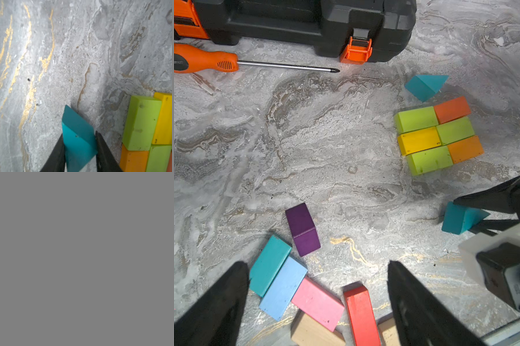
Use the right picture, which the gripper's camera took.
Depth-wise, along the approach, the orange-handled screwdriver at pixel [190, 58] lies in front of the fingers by 22 cm.
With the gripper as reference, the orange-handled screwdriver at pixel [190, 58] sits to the left.
